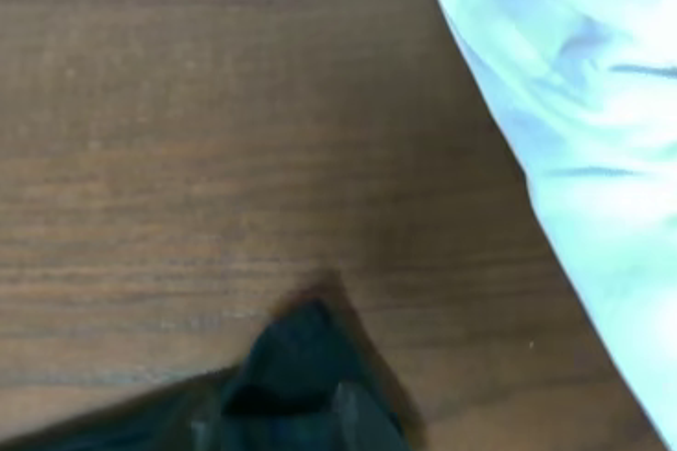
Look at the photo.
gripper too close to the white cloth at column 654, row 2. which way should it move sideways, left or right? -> left
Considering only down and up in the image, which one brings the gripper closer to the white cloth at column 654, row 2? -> up
